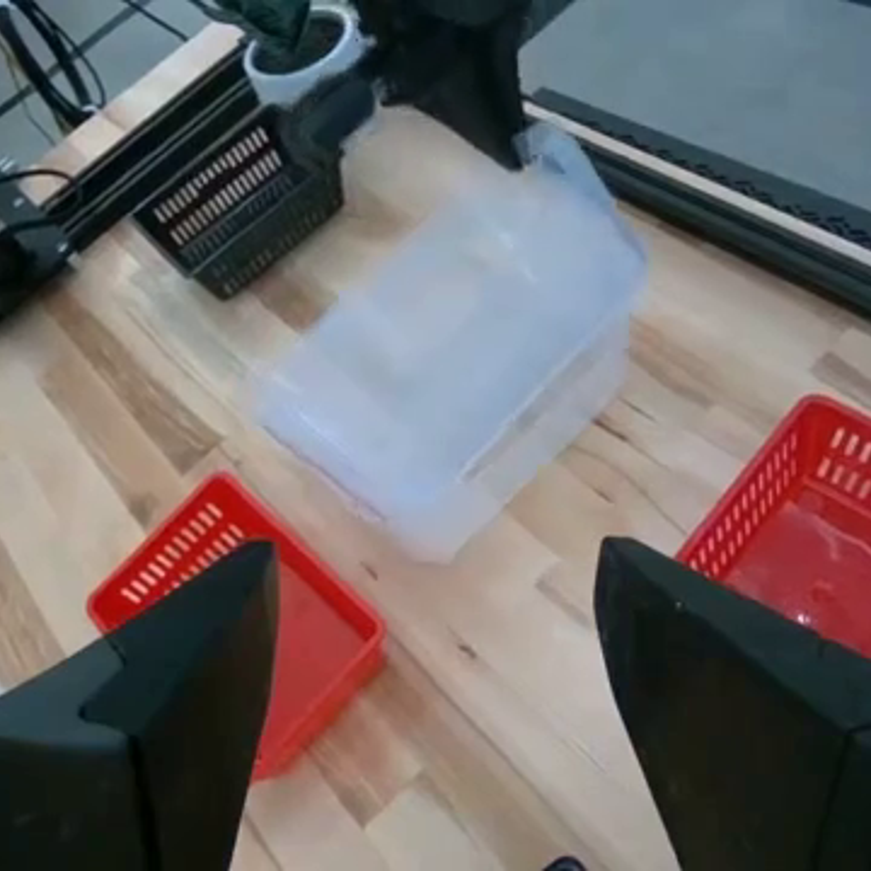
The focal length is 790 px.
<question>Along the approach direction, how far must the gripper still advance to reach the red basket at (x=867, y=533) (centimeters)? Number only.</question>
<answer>26.1</answer>
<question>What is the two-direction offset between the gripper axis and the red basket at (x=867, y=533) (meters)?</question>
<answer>0.244 right / 0.128 down</answer>
